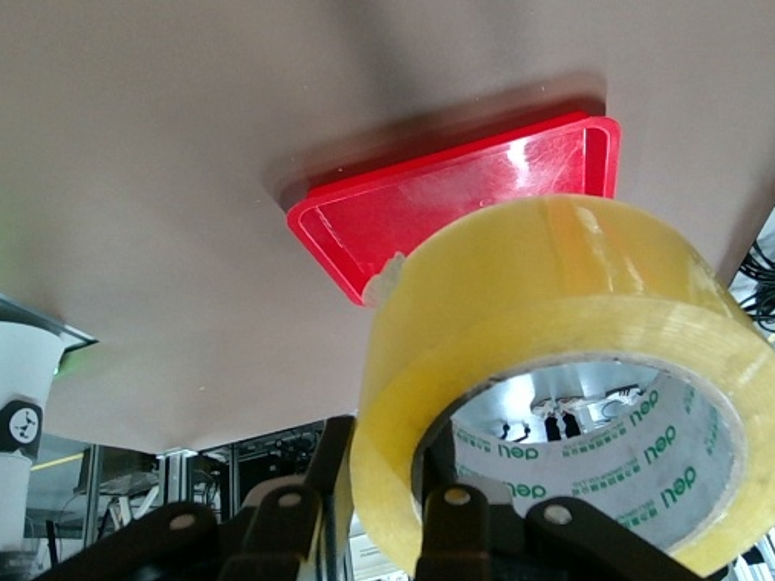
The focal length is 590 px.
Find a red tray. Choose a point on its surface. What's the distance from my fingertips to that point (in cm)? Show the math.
Where the fingertips would meet: at (389, 450), depth ≈ 16.4 cm
Red tray: at (366, 219), depth ≈ 62.7 cm
Ahead = object depth − fingertip depth = 62.7 − 16.4 = 46.3 cm
Right of the fingertips ≈ -5.4 cm
Down from the fingertips ≈ -7.0 cm
Straight-line distance = √(ahead² + right² + down²) = √(46.3² + (-5.4)² + (-7.0)²) = 47.1 cm
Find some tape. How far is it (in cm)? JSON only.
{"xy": [563, 280], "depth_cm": 12.1}
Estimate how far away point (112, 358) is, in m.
0.826
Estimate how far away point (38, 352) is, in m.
0.678
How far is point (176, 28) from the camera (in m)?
0.405
